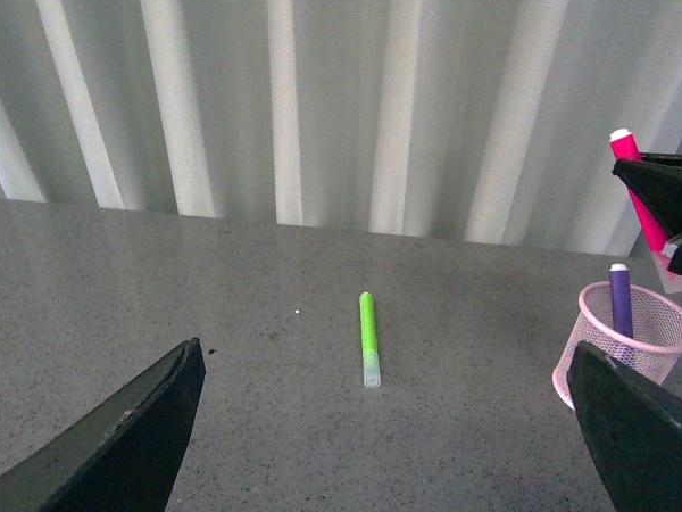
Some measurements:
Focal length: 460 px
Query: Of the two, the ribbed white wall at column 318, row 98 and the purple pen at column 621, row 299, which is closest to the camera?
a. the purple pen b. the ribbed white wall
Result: a. the purple pen
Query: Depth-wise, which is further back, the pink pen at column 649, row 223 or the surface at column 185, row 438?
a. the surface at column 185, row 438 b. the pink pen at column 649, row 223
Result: b. the pink pen at column 649, row 223
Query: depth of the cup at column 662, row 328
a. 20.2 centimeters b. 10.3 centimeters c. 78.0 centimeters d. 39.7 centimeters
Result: d. 39.7 centimeters
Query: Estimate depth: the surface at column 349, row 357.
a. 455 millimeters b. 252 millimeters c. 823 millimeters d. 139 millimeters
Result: a. 455 millimeters
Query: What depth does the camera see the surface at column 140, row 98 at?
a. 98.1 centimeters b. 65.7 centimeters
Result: b. 65.7 centimeters
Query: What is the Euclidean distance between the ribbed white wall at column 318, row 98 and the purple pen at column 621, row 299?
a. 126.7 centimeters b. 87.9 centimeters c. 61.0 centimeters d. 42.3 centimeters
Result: d. 42.3 centimeters
